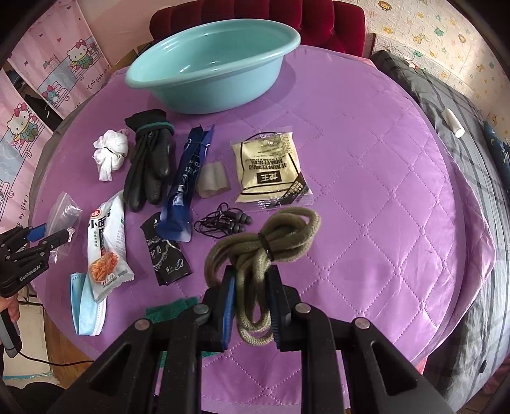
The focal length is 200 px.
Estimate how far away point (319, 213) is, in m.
0.19
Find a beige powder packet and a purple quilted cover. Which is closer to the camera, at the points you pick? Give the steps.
Beige powder packet: pixel (268, 161), depth ≈ 20.2 cm
Purple quilted cover: pixel (401, 253), depth ≈ 16.2 cm
Compare the depths: 16.2 < 20.2
Closer: purple quilted cover
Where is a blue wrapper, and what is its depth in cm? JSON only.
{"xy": [174, 226], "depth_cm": 18.9}
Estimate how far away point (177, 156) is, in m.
0.24
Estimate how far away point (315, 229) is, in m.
0.10
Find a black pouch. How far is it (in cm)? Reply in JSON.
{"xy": [171, 265], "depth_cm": 17.3}
